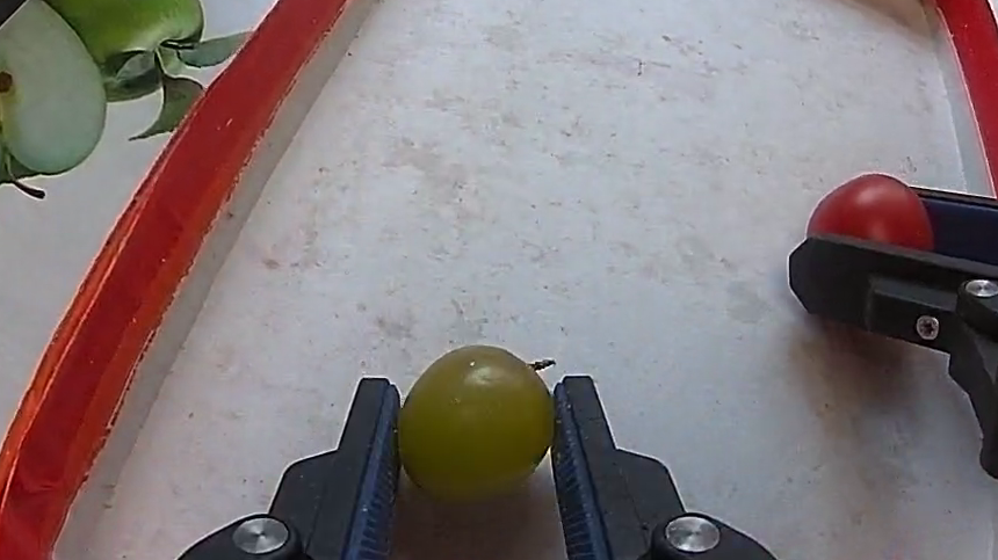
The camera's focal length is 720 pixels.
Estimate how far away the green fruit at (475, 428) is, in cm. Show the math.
Real size ≈ 2.6 cm
Opposite edges: (475, 344), (475, 499)
Size in pixels = 499 - 344 = 155 px
Depth = focal length × real size / size in pixels = 720 × 2.6 / 155 = 12.1 cm
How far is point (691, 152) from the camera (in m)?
0.179
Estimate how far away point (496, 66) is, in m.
0.188
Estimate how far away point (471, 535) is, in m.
0.122
